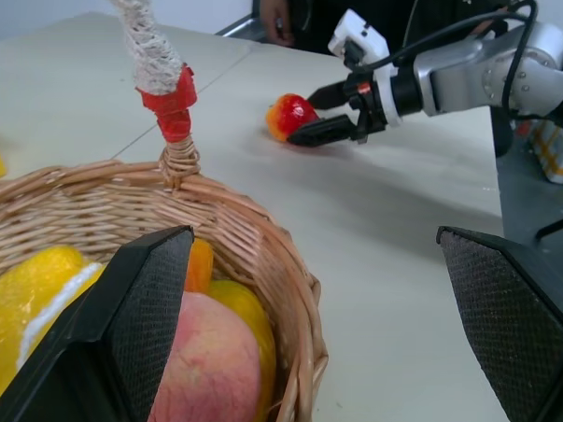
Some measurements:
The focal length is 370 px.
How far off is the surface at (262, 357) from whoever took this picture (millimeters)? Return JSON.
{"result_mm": 170}
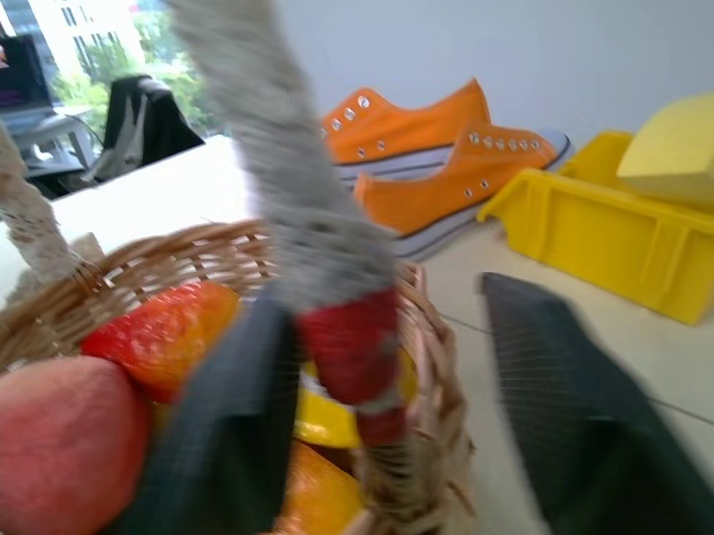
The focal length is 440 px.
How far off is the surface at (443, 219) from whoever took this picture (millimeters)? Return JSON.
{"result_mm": 384}
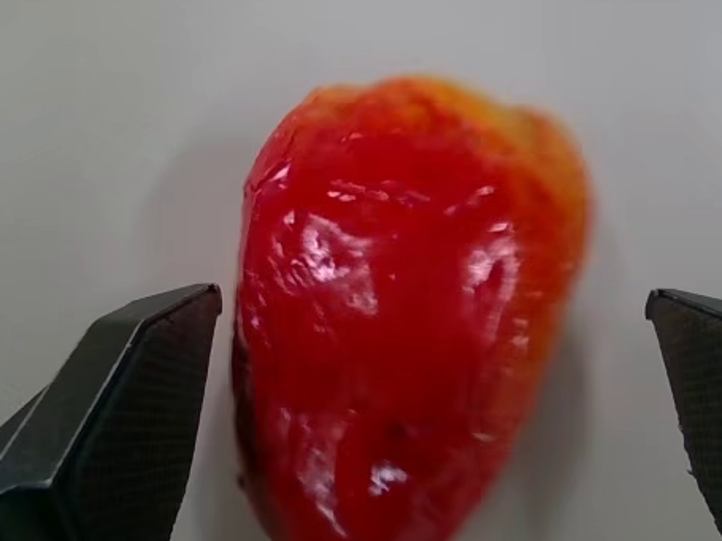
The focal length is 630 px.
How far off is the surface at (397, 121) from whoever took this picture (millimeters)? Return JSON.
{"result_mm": 90}
